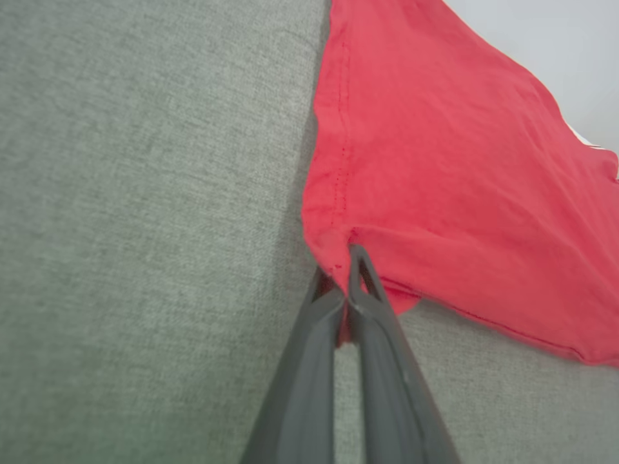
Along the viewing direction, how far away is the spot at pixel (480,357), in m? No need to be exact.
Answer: 0.13 meters
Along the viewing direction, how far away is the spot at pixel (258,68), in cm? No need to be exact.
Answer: 14 centimeters
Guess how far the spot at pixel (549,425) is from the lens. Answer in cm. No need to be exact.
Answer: 14 centimeters
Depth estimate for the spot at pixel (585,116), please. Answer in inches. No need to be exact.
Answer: 24 inches
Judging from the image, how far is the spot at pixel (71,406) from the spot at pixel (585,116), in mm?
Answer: 901 millimeters
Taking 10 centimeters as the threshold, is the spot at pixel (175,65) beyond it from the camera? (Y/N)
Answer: Y
